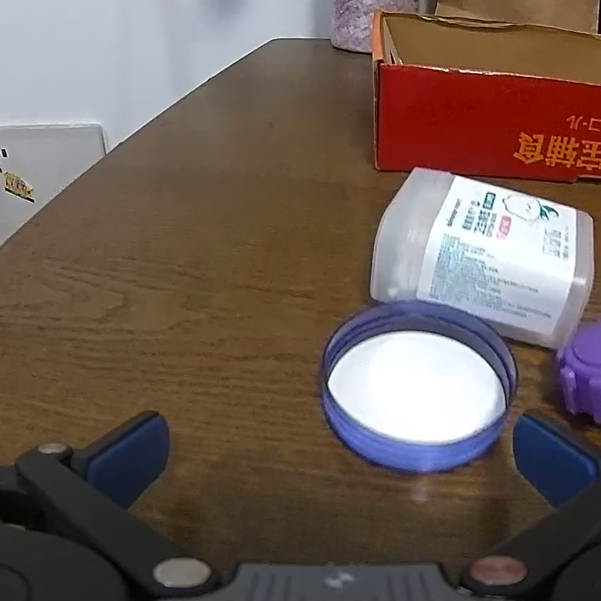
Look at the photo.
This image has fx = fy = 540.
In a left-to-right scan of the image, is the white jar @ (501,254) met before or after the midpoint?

after

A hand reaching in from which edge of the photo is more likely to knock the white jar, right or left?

right

